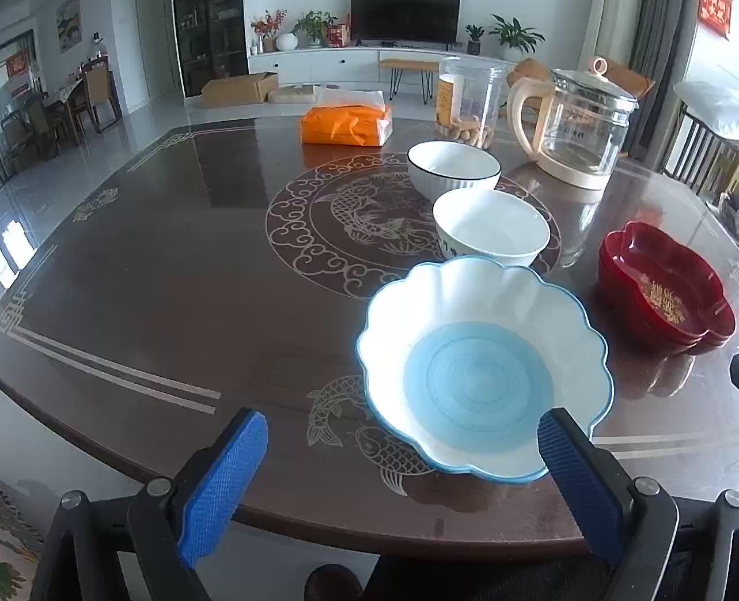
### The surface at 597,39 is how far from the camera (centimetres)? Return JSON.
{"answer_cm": 168.3}

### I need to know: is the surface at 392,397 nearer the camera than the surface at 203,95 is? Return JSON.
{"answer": true}

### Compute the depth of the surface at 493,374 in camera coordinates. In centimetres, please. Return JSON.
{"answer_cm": 25.0}

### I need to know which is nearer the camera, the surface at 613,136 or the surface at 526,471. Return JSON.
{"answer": "surface at 526,471"}

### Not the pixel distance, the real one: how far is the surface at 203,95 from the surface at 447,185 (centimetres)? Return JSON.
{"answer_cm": 306.2}

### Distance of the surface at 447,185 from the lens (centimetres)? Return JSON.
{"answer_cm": 36.3}

